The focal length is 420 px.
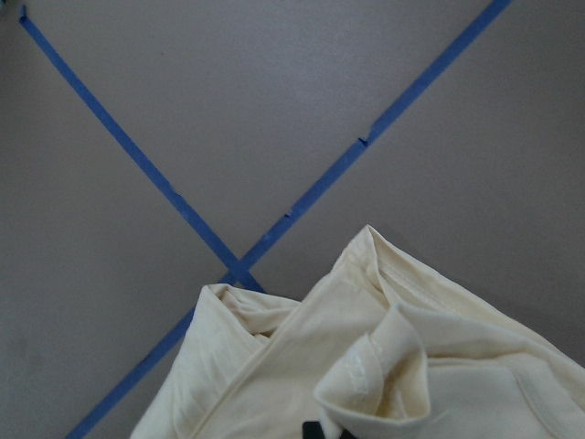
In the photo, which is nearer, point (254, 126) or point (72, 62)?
point (254, 126)

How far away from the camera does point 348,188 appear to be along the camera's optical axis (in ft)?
0.955

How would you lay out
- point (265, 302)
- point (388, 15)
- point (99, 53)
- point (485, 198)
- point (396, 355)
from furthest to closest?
point (99, 53)
point (388, 15)
point (265, 302)
point (485, 198)
point (396, 355)

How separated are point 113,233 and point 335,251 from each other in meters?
0.181

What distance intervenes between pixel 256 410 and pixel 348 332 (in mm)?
76

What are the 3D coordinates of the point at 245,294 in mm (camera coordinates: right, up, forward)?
(-33, -53, 293)

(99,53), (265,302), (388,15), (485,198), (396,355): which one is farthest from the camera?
(99,53)

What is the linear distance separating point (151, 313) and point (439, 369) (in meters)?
0.207

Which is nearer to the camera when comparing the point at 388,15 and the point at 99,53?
the point at 388,15

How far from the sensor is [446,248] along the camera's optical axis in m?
0.265

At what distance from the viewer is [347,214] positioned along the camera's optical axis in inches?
11.31

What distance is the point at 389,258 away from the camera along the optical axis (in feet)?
0.891

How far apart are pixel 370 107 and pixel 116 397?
278 millimetres

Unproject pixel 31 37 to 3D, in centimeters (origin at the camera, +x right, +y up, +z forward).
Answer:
(-25.6, 17.6, 41.1)

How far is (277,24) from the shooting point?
336mm

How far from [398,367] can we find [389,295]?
0.218ft

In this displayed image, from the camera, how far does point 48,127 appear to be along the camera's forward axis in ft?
1.253

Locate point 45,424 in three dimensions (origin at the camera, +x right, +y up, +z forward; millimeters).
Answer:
(-189, -157, 319)

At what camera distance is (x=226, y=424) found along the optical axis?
0.268 meters

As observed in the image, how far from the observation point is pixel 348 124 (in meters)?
0.301

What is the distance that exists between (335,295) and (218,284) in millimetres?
85

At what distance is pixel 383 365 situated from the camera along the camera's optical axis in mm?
189
